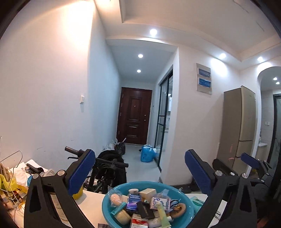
distance from the surface at (97, 66) to the surface at (123, 150) (centimeters): 226
viewer distance to the surface at (109, 98) (centimeters): 249
lens-to-surface at (97, 66) distance (centimeters): 144
the surface at (105, 52) ↔ the surface at (142, 65) distance (centimeters): 120
closer: the surface at (142, 65) or the surface at (105, 52): surface at (105, 52)
more remote of the surface at (123, 150) and the surface at (207, 73): surface at (123, 150)
